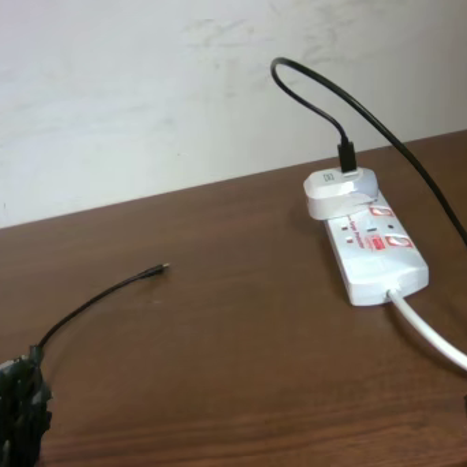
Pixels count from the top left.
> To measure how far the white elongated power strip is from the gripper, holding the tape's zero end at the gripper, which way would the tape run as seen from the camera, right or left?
Right.
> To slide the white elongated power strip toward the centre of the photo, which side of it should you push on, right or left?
Right.
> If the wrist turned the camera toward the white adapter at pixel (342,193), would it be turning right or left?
Right.
